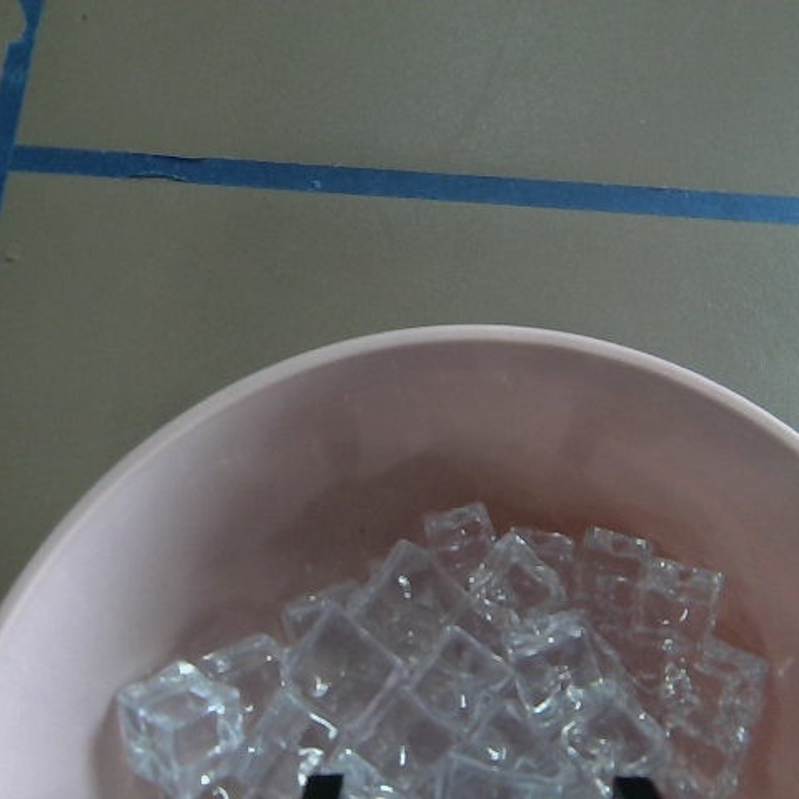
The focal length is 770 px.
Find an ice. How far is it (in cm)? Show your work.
Location: (180, 719)
Edges: (123, 742), (239, 719)
Span in the image = sqrt((239 - 123)**2 + (742 - 719)**2) = 118 px
Real span ~ 2.8 cm
Depth = focal length * real span / span in the image = 770 * 2.8 / 118 = 18.3 cm
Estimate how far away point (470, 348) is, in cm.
15.7
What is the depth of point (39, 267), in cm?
26.2
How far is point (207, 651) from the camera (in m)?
0.20
